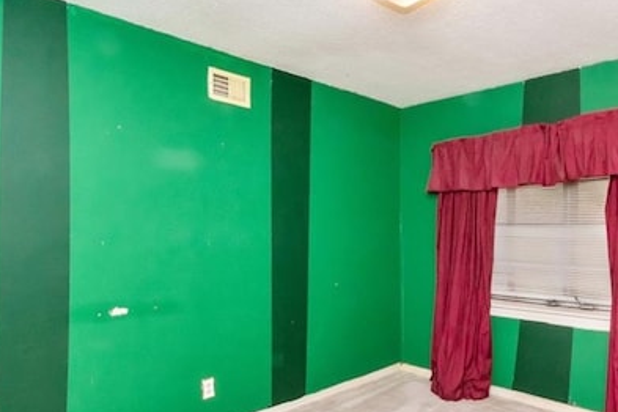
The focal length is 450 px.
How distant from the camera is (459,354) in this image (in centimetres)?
315

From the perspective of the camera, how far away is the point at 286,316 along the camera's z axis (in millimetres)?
3099

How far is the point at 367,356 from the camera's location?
3.57 m

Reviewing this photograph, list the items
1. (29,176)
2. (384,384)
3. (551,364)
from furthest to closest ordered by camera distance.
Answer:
(384,384) > (551,364) > (29,176)

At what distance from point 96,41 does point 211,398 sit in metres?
2.05

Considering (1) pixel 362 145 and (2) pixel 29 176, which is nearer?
(2) pixel 29 176

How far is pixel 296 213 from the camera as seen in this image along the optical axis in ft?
10.5

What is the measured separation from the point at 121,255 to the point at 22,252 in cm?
42

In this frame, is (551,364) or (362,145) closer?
(551,364)

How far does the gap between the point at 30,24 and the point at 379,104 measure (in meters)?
2.40

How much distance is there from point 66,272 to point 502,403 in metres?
2.84

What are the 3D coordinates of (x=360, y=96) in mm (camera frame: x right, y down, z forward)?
(444, -870, 3701)

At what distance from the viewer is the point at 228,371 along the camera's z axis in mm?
2794

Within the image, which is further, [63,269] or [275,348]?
[275,348]

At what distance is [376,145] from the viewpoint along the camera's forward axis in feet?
12.4

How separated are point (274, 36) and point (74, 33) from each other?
972 millimetres

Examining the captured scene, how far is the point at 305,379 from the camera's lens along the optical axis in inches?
124

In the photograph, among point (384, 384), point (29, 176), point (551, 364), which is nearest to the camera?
point (29, 176)

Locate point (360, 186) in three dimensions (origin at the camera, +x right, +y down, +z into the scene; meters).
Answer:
(0.44, -0.15, 3.64)

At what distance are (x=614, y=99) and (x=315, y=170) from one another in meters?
2.02

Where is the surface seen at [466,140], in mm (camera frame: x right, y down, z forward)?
(1209, -490, 3336)

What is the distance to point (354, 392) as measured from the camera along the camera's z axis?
3308mm

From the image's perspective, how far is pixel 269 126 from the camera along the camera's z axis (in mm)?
3101
